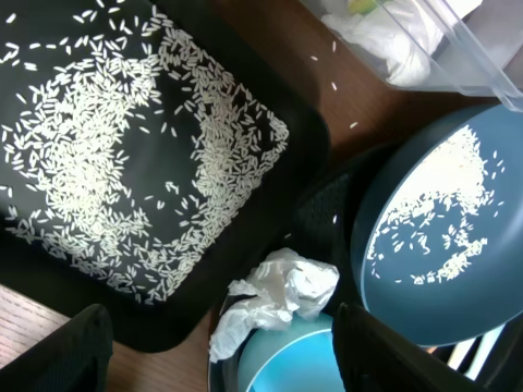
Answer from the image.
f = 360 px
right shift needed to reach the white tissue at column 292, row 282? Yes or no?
yes
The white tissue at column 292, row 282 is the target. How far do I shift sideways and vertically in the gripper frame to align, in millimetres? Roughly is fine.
In the gripper's own frame, pointing the fingers straight at the white tissue at column 292, row 282 calls for a shift of 48 millimetres right and 90 millimetres down.
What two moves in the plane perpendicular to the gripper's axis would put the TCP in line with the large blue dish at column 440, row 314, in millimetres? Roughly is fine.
The gripper should go 189 millimetres right and 153 millimetres down.
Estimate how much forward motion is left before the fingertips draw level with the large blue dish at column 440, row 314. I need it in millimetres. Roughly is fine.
The large blue dish at column 440, row 314 is 159 millimetres ahead.
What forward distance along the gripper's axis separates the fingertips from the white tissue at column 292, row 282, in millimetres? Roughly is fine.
The white tissue at column 292, row 282: 125 millimetres.
